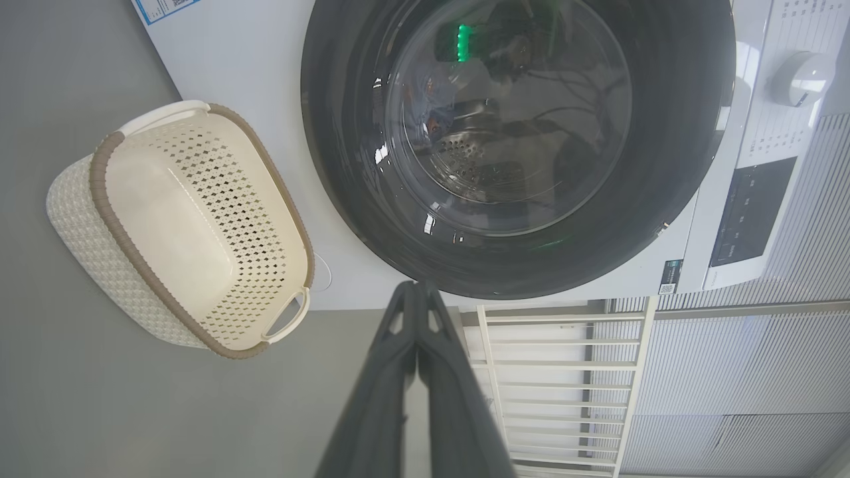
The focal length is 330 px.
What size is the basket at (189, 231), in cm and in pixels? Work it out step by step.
Actual span ≈ 28.2 cm
Edges: (120, 128), (266, 347)
Apparent span = sqrt((266 - 120)^2 + (347 - 128)^2) = 263 px
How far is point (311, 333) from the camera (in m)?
0.71
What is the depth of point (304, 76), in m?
0.38
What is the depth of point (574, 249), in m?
0.43
